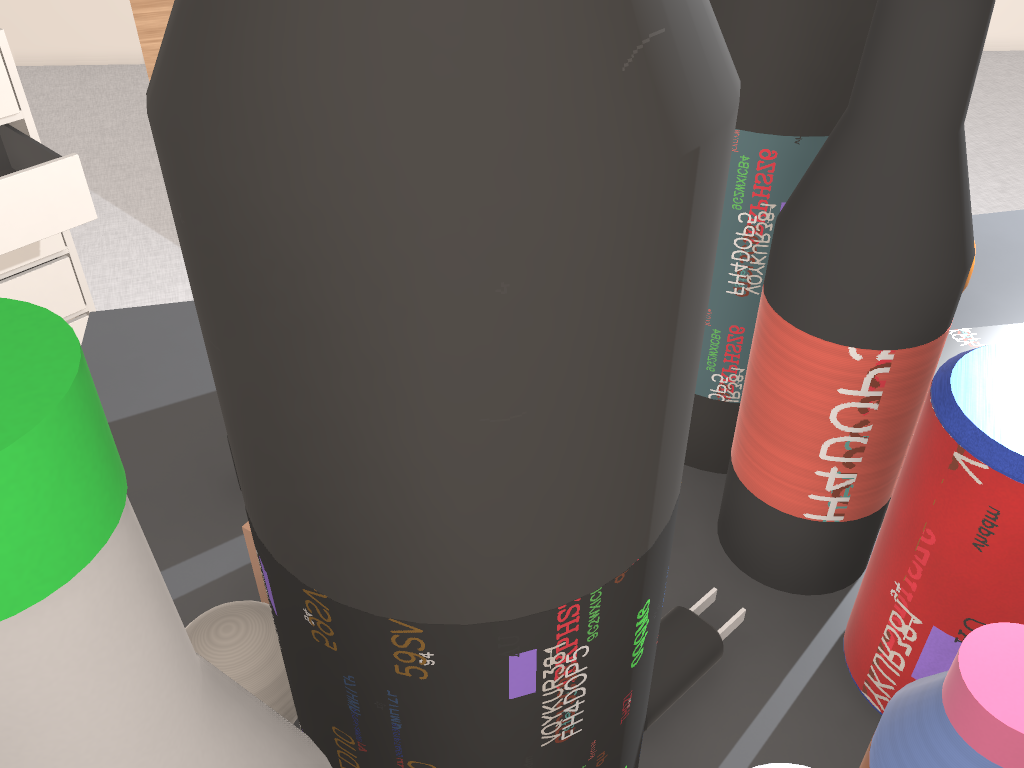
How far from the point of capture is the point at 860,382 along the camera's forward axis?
0.29 metres

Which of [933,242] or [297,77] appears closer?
[297,77]

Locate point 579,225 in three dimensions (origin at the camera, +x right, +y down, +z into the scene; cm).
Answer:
(0.8, -1.9, 11.4)

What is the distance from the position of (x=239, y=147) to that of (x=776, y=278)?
0.22 m

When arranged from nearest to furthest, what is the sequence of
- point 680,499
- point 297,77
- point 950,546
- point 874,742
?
1. point 297,77
2. point 874,742
3. point 950,546
4. point 680,499

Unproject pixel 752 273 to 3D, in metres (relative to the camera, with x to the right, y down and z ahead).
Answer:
(0.089, -0.041, 0.346)

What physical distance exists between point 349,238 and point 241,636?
0.21 meters

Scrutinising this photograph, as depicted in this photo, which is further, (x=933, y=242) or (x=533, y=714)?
(x=933, y=242)

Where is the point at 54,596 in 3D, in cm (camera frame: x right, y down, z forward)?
(-4.3, 2.0, 8.8)

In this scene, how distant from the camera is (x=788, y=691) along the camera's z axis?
0.32 meters

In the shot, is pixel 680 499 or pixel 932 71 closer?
pixel 932 71

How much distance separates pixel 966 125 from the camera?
117.26 inches

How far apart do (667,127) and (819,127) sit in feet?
0.71

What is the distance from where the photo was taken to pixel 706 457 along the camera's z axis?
0.41 metres

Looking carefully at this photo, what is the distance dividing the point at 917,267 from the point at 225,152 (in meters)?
0.22

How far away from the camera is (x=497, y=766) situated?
0.604ft

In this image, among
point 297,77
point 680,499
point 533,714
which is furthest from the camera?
point 680,499

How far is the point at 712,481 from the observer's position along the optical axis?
405 millimetres

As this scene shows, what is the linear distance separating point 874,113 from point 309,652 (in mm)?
205

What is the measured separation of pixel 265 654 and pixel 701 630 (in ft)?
0.48

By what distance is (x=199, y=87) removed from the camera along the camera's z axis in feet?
0.38

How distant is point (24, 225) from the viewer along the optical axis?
1.52 meters

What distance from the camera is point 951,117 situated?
0.26 metres
